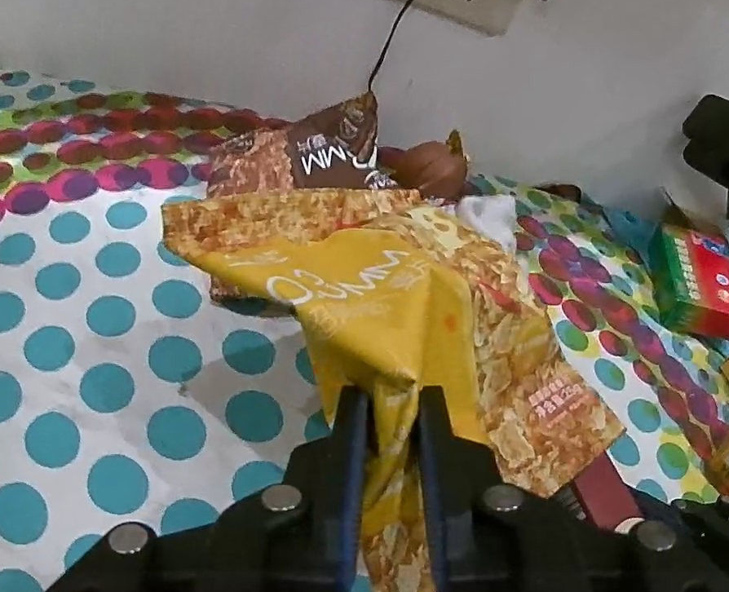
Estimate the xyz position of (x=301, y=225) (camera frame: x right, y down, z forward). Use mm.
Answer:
(-19, -21, 147)

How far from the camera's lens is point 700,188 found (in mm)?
424

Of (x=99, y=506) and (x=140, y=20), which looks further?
(x=140, y=20)

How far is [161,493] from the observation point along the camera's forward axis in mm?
169

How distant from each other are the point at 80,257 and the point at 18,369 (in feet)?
0.239

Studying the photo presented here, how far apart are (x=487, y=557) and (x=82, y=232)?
25.3cm

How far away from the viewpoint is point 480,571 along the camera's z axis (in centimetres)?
6.4

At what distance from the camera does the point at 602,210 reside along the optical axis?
1.418ft

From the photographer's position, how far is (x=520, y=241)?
35.0cm

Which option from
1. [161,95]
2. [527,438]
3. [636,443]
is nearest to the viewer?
[527,438]

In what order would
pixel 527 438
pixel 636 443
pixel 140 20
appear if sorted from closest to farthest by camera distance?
pixel 527 438, pixel 636 443, pixel 140 20

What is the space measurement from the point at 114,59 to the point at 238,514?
0.384 metres

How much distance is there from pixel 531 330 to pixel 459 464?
78 millimetres

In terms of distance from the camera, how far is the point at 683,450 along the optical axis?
253mm

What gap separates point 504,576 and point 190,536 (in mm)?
50

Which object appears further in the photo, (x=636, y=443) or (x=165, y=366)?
(x=636, y=443)

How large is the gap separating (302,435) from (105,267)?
13.0 cm

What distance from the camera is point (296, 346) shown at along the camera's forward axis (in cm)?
23.6

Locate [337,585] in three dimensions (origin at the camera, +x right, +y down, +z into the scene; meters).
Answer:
(-0.004, 0.043, 0.065)

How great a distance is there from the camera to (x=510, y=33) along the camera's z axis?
0.327 metres

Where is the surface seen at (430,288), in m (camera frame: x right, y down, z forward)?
(0.017, -0.002, 0.128)

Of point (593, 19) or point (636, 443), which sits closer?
point (636, 443)

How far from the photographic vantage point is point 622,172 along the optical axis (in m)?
0.417
